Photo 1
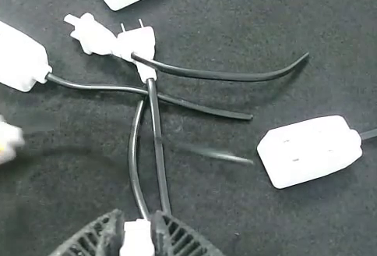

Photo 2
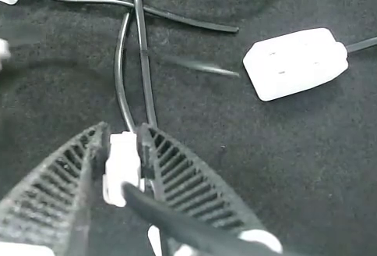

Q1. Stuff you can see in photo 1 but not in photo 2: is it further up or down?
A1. up

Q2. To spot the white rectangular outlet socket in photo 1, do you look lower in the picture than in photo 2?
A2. yes

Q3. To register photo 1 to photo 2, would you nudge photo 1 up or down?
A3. up

